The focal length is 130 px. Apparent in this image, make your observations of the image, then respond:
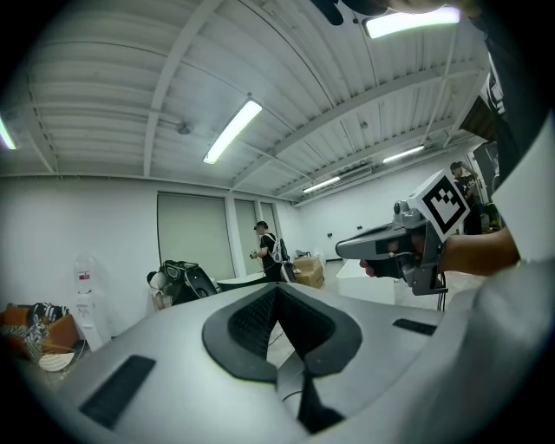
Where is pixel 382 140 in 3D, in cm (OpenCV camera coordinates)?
(253.7, -186.1, 228.2)

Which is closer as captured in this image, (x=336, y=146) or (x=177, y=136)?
(x=177, y=136)

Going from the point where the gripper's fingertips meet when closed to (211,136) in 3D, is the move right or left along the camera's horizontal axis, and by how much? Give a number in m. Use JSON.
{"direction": "left", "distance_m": 0.978}

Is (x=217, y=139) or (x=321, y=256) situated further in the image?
(x=321, y=256)

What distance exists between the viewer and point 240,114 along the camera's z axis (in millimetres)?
1133

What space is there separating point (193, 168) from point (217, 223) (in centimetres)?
132.6

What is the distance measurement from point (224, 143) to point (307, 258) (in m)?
2.792

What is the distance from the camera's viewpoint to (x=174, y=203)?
2305 mm

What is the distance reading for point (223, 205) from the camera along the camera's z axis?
3201 millimetres

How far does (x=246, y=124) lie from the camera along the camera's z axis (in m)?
1.276

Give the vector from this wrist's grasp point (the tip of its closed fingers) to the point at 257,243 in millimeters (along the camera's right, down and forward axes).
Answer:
(-505, 627, 3580)

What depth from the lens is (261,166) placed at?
2.471 meters

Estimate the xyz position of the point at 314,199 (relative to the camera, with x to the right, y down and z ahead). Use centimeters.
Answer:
(144.0, -76.1, 467.3)

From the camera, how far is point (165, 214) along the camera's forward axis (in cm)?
211.1

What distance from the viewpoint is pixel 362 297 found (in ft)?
4.568

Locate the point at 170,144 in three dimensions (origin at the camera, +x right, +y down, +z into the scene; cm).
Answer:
(-160.7, -115.6, 151.6)

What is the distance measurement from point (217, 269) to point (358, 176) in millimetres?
4618

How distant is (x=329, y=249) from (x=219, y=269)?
3.818m

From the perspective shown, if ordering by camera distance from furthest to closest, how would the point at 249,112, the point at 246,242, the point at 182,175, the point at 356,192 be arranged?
the point at 356,192 > the point at 246,242 > the point at 182,175 > the point at 249,112

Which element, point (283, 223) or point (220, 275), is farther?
point (283, 223)

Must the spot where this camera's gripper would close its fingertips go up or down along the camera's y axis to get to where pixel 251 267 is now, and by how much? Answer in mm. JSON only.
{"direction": "down", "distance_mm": 1206}

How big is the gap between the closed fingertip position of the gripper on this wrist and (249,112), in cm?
157.8

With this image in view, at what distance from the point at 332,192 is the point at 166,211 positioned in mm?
4861

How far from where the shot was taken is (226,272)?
277.6 centimetres

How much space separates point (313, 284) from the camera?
2.416 m

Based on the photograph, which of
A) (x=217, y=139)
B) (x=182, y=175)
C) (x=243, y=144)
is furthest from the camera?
(x=182, y=175)

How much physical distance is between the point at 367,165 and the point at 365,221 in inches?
71.37
